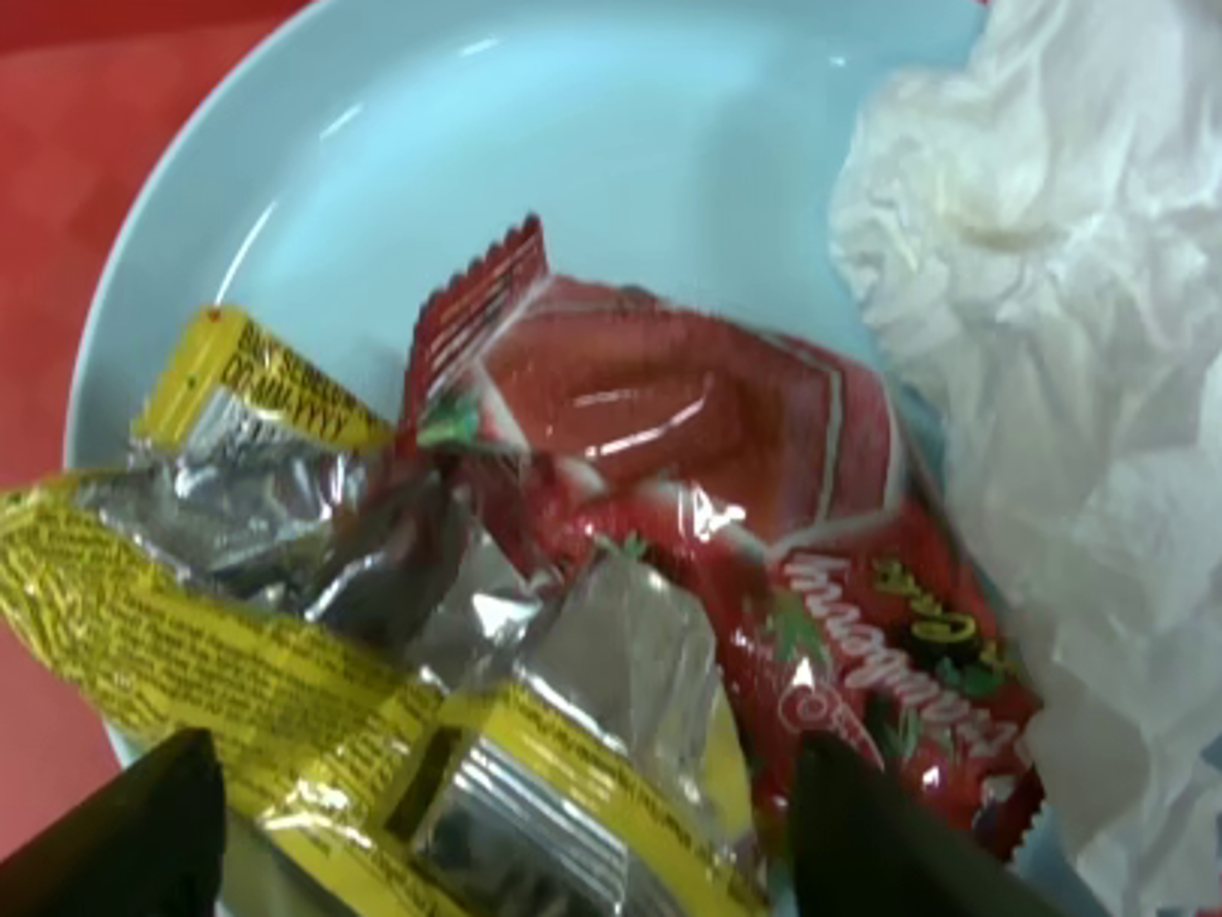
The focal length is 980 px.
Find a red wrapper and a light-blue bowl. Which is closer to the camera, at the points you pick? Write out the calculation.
Red wrapper: pixel (689, 441), depth ≈ 11.9 cm
Light-blue bowl: pixel (595, 67), depth ≈ 17.6 cm
Comparison: 11.9 < 17.6
Closer: red wrapper
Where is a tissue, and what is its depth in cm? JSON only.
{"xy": [1214, 98], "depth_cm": 13.1}
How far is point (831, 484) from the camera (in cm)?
12.7
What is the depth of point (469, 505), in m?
0.117
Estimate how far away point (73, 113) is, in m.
0.166
